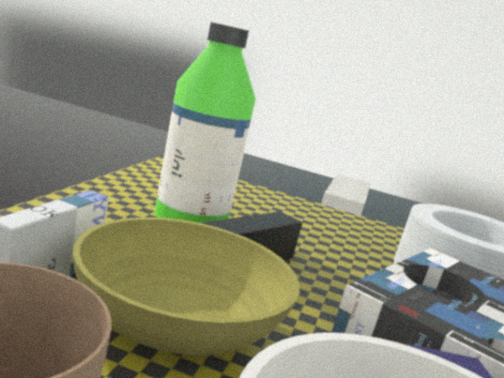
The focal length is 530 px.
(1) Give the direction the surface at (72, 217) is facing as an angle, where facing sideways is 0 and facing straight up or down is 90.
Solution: 0°.
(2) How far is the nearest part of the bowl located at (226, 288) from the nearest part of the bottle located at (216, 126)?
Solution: 8.0 cm.
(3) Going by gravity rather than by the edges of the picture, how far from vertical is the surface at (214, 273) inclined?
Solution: 45°.
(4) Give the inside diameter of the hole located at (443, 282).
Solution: 5.0 cm.
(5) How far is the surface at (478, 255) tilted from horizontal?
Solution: 90°.
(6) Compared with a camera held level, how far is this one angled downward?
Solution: 15°.
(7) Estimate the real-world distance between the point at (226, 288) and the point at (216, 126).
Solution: 13.4 cm.
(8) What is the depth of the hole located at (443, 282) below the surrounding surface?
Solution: 1.5 cm.
